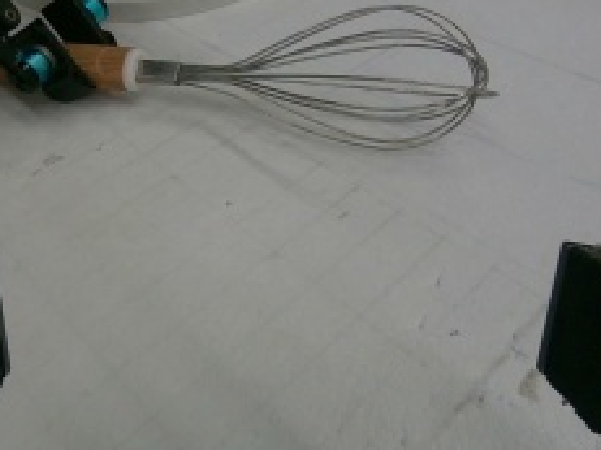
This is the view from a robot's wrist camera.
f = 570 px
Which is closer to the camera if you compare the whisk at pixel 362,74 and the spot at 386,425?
Between the whisk at pixel 362,74 and the spot at 386,425, the one that comes first in depth is the spot at 386,425.
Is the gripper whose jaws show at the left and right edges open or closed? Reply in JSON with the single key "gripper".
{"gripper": "open"}
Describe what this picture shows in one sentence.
A wire whisk with a wooden handle is above a scuffed white surface, with a black and blue mechanical part at its handle and dark gripper jaws at the left and right edges.
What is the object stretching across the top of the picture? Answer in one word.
Whisk
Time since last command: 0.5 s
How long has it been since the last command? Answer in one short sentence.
It has been 0.5 s since the last command.
